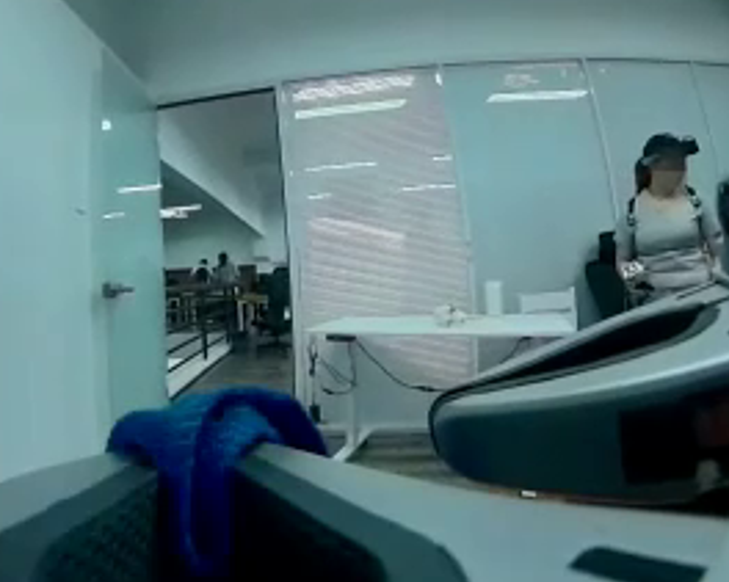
[INFO] the point at (459,133) distance from viewpoint: 274 centimeters
[INFO] the point at (6,434) z-depth: 108 centimeters
[INFO] the point at (509,235) camera distance: 276 centimeters
[INFO] camera-to-point at (531,139) distance: 275 centimeters
[INFO] the point at (26,321) depth from viewpoint: 121 centimeters
[INFO] depth at the point at (111,279): 189 centimeters
